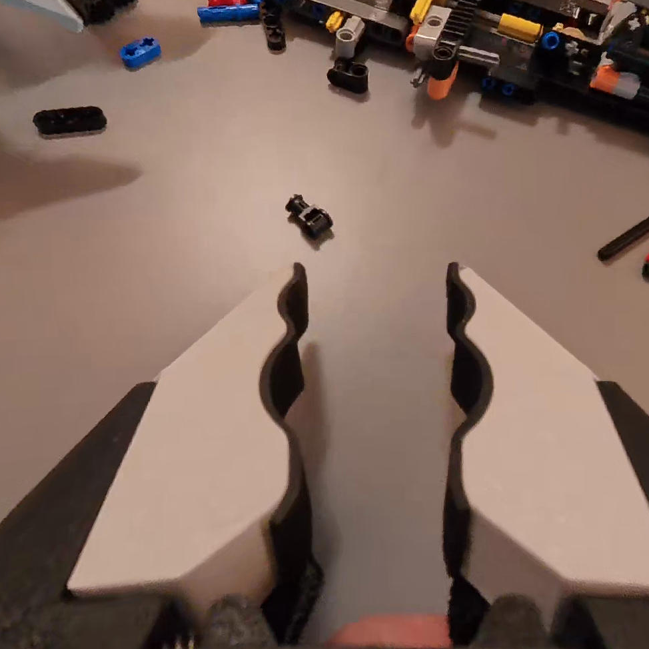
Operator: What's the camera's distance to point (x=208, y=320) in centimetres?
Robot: I'd estimate 17.5 cm.
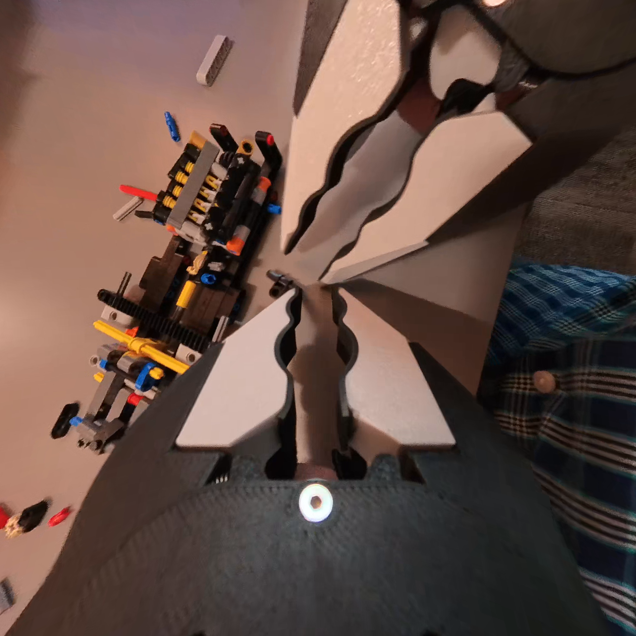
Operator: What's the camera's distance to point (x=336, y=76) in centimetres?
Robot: I'd estimate 8.8 cm.
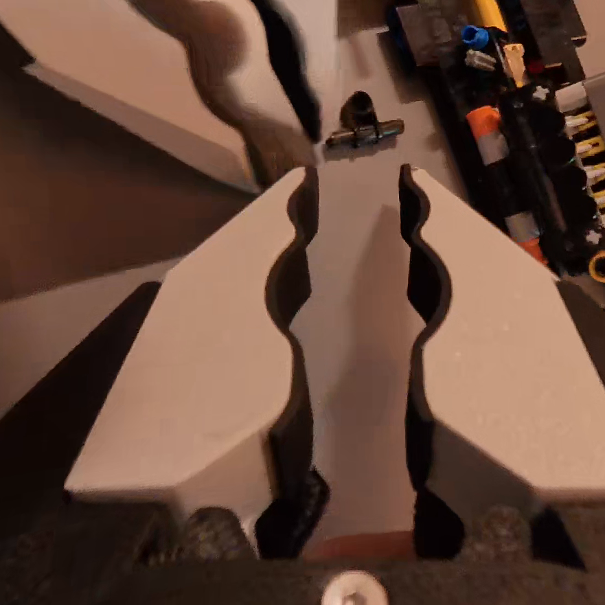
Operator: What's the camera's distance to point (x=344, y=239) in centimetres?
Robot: I'd estimate 15.5 cm.
